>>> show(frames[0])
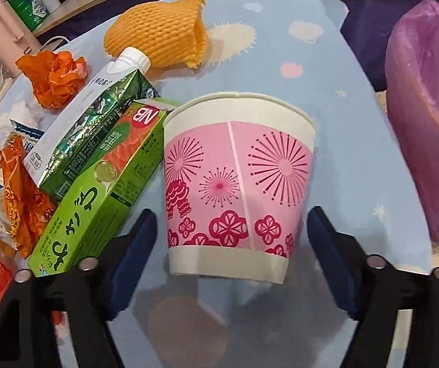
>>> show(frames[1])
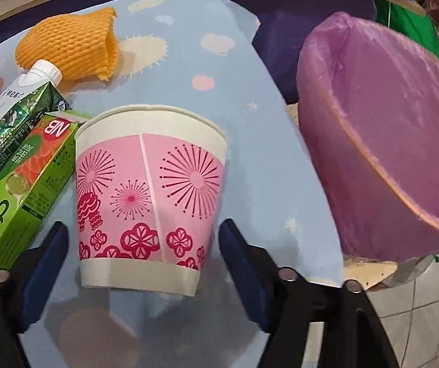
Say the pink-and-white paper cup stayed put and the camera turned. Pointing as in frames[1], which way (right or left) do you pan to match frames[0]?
Left.
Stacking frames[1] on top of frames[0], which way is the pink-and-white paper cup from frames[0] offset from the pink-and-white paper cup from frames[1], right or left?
Right.
